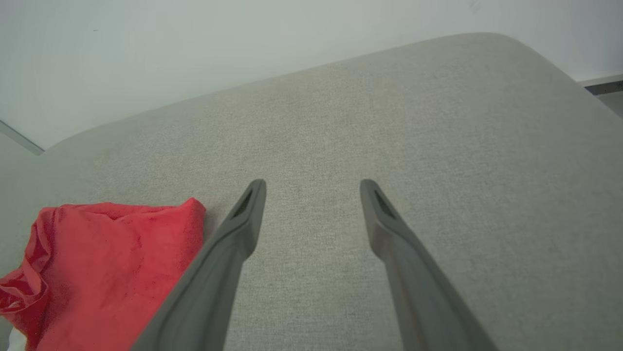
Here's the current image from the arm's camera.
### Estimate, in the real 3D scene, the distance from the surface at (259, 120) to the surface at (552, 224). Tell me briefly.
roughly 34.5 centimeters

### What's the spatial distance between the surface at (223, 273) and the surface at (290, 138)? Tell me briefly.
Somewhere around 25.7 centimeters.

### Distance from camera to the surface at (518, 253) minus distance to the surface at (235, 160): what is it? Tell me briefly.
Just about -13.6 centimeters.

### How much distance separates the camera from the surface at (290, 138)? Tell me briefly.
Roughly 31.2 centimeters.

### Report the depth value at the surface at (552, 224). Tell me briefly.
I'd say 18.1 centimeters.

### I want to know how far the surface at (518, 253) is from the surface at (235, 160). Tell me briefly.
Roughly 30.3 centimeters in a straight line.

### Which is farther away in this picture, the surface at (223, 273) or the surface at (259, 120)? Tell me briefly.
Farther: the surface at (259, 120)

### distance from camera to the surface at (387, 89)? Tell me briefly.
It's 32.9 centimeters away.

